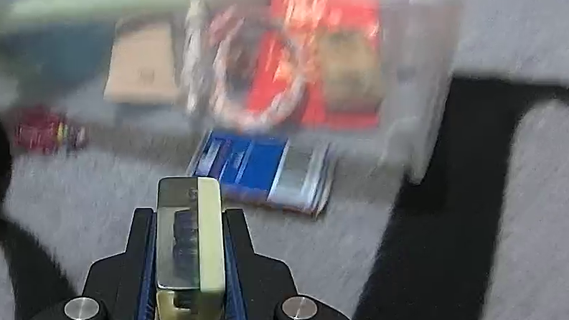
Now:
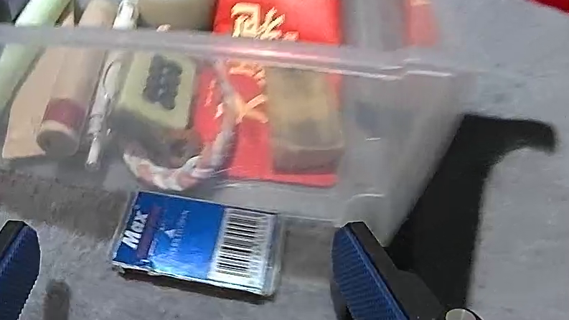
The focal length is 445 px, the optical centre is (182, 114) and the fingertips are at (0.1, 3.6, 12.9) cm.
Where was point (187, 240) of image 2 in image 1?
[251, 168]
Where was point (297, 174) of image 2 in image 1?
[345, 118]
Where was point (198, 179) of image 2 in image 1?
[261, 125]
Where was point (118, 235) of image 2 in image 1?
[193, 165]
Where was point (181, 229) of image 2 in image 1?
[246, 160]
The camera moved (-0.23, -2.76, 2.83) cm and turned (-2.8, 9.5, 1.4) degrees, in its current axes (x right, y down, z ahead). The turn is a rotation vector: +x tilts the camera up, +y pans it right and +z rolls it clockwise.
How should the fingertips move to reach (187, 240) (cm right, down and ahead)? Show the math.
In image 1: (251, 168)
Lens distortion: small
Corrected for the turn = (251, 168) rotated by (2.8, -9.5, -1.4) degrees = (178, 145)
Disparity in y = 145 - 240 = -95 px
Pixels from centre = 145 - 114 = 31 px
Depth = (focal length * move down - pixels from centre * move ahead) / disparity = (445 * (-2.76) - 31 * 2.83) / (-95) = (-1228.2 - 87.73) / (-95) = -1315.93 / (-95) = 13.9 cm
Right of the camera = (x - centre x) * depth / focal length = (187 - 182) * 13.9 / 445 = 0.2 cm
Down from the camera = (y - centre y) * depth / focal length = (240 - 114) * 13.9 / 445 = 3.9 cm
From the fingertips = (right, down, depth) - fingertips = (0.2, 3.9, 13.9) - (0.1, 3.6, 12.9) = (0.1, 0.3, 1.0) cm
Between the fingers? maybe
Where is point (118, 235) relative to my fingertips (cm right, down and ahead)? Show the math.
In image 1: (193, 165)
Lens distortion: small
Corrected for the turn = (193, 165) rotated by (2.8, -9.5, -1.4) degrees = (120, 144)
Disparity in y = 144 - 235 = -91 px
Pixels from centre = 144 - 114 = 30 px
Depth = (focal length * move down - pixels from centre * move ahead) / disparity = (445 * (-2.76) - 30 * 2.83) / (-91) = (-1228.2 - 84.9) / (-91) = -1313.1 / (-91) = 14.4 cm
Right of the camera: about -2.1 cm
Down from the camera: about 4.1 cm
From the fingertips = (right, down, depth) - fingertips = (-2.1, 4.1, 14.4) - (0.1, 3.6, 12.9) = (-2.2, 0.5, 1.5) cm
Between the fingers? maybe
